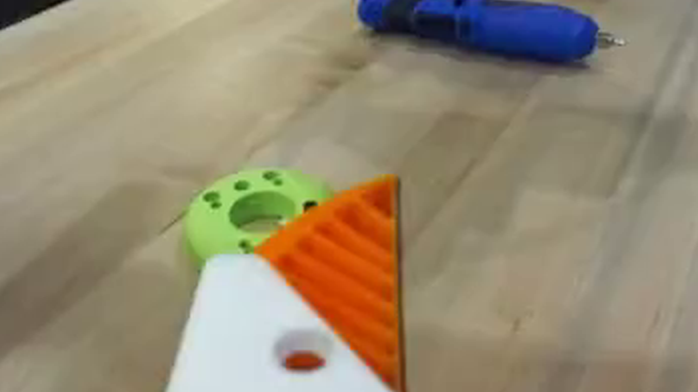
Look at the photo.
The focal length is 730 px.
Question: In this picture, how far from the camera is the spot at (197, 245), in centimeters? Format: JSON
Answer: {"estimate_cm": 40.5}

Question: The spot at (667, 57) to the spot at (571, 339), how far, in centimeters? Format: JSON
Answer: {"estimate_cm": 34.5}

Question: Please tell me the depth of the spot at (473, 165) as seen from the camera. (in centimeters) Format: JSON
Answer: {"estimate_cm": 49.0}

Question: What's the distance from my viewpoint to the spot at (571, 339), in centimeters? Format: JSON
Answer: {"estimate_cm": 36.9}

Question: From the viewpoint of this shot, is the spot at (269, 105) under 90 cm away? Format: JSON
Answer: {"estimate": true}

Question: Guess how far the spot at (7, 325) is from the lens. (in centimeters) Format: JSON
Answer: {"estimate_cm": 39.0}

